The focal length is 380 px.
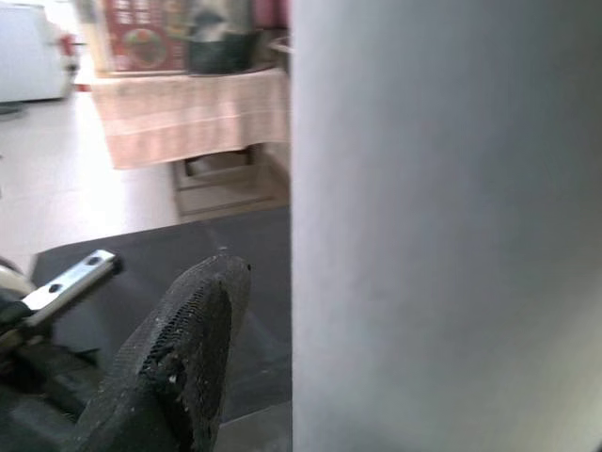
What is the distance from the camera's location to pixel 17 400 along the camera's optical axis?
0.411 feet

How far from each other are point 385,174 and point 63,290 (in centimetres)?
16.8

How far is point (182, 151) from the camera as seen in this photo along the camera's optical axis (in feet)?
3.33

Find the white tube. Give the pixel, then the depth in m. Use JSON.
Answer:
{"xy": [442, 227], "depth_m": 0.044}

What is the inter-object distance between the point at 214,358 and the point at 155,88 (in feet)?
3.14

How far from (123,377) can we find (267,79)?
1.05 meters

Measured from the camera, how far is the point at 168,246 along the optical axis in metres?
0.34

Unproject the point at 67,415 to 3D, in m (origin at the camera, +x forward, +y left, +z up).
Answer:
(0.125, 0.079, -0.065)

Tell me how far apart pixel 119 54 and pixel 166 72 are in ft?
0.34

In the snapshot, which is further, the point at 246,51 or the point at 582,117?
the point at 246,51

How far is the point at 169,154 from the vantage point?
3.293ft

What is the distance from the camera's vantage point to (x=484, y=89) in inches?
1.35

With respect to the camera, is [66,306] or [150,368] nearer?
[150,368]

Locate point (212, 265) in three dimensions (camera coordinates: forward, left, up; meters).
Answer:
(0.090, 0.022, -0.010)

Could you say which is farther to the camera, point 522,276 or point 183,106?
point 183,106

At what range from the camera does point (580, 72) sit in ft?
0.11

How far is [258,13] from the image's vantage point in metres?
0.93

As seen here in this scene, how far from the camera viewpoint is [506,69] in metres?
0.03
